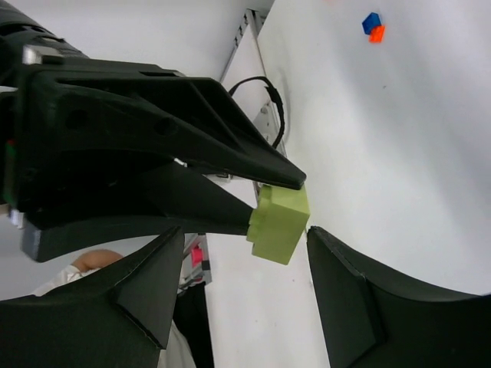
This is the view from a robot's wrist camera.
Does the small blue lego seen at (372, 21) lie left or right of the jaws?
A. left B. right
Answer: B
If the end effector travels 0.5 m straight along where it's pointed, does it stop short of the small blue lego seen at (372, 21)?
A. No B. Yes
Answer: A
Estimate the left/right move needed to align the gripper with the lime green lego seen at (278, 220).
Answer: 1.6 cm right.
